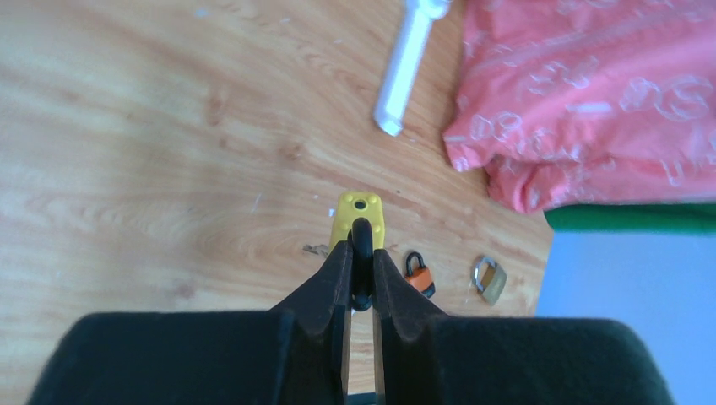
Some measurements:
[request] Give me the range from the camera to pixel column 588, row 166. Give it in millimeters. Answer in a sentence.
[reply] Along the camera's viewing axis, pixel column 588, row 166 is 441 millimetres out.
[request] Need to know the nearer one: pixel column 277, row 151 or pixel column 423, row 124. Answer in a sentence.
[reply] When pixel column 277, row 151 and pixel column 423, row 124 are compared by distance to the camera, the closer is pixel column 277, row 151.
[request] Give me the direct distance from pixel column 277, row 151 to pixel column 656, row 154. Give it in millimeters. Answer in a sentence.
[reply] In the real scene, pixel column 277, row 151 and pixel column 656, row 154 are separated by 389 millimetres, point to point.
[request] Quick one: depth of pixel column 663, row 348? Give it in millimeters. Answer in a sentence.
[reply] In this image, the depth of pixel column 663, row 348 is roughly 694 millimetres.
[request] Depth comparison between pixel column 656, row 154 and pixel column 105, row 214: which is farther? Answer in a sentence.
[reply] Out of pixel column 656, row 154 and pixel column 105, row 214, the one further from the camera is pixel column 656, row 154.
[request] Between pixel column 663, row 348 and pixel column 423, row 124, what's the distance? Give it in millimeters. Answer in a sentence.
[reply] In the real scene, pixel column 663, row 348 and pixel column 423, row 124 are separated by 654 millimetres, point to point.
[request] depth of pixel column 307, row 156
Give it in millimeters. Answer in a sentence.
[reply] Relative to the camera, pixel column 307, row 156 sits at a depth of 399 millimetres.
